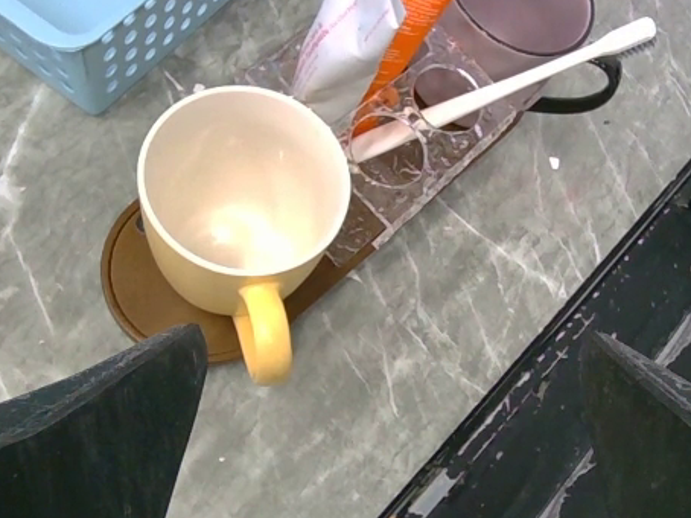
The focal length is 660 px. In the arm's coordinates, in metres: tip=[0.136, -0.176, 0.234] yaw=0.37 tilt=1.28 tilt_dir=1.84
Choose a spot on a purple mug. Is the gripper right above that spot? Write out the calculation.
Purple mug: at (527, 12)
Where the gripper would land: (261, 446)
Offset right in the picture ≈ 0.123 m
Offset up in the picture ≈ 0.255 m
Picture right, in the arm's axes = (cos(yaw), sin(yaw)) = (cos(0.37), sin(0.37)) = (0.932, 0.362)
Picture up, in the arm's axes = (-sin(yaw), cos(yaw)) = (-0.362, 0.932)
Move = offset right × picture right + offset up × picture up = 0.123 × (0.932, 0.362) + 0.255 × (-0.362, 0.932) = (0.022, 0.282) m
New position = tip + move = (0.136, -0.176) + (0.022, 0.282) = (0.158, 0.106) m
Length of the move = √(0.022² + 0.282²) = 0.283 m
Lined up (within 0.02 m)? 0.283 ≥ 0.02, so no
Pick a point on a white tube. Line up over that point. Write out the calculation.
White tube: at (344, 28)
Where the gripper would land: (261, 446)
Offset right in the picture ≈ -0.003 m
Offset up in the picture ≈ 0.142 m
Picture right, in the arm's axes = (cos(yaw), sin(yaw)) = (cos(0.37), sin(0.37)) = (0.932, 0.362)
Picture up, in the arm's axes = (-sin(yaw), cos(yaw)) = (-0.362, 0.932)
Move = offset right × picture right + offset up × picture up = -0.003 × (0.932, 0.362) + 0.142 × (-0.362, 0.932) = (-0.054, 0.131) m
New position = tip + move = (0.136, -0.176) + (-0.054, 0.131) = (0.082, -0.045) m
Length of the move = √((-0.054)² + 0.131²) = 0.142 m
Lined up to begin with (within 0.02 m)? 0.142 ≥ 0.02, so no
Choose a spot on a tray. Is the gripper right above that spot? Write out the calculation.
Tray: at (139, 287)
Where the gripper would land: (261, 446)
Offset right in the picture ≈ -0.072 m
Offset up in the picture ≈ 0.070 m
Picture right, in the arm's axes = (cos(yaw), sin(yaw)) = (cos(0.37), sin(0.37)) = (0.932, 0.362)
Picture up, in the arm's axes = (-sin(yaw), cos(yaw)) = (-0.362, 0.932)
Move = offset right × picture right + offset up × picture up = -0.072 × (0.932, 0.362) + 0.070 × (-0.362, 0.932) = (-0.092, 0.039) m
New position = tip + move = (0.136, -0.176) + (-0.092, 0.039) = (0.044, -0.137) m
Length of the move = √((-0.092)² + 0.039²) = 0.100 m
Lined up (within 0.02 m)? 0.100 ≥ 0.02, so no
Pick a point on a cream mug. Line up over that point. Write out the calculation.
Cream mug: at (230, 195)
Where the gripper would land: (261, 446)
Offset right in the picture ≈ -0.035 m
Offset up in the picture ≈ 0.115 m
Picture right, in the arm's axes = (cos(yaw), sin(yaw)) = (cos(0.37), sin(0.37)) = (0.932, 0.362)
Picture up, in the arm's axes = (-sin(yaw), cos(yaw)) = (-0.362, 0.932)
Move = offset right × picture right + offset up × picture up = -0.035 × (0.932, 0.362) + 0.115 × (-0.362, 0.932) = (-0.074, 0.095) m
New position = tip + move = (0.136, -0.176) + (-0.074, 0.095) = (0.062, -0.081) m
Length of the move = √((-0.074)² + 0.095²) = 0.120 m
Lined up to begin with (within 0.02 m)? 0.120 ≥ 0.02, so no
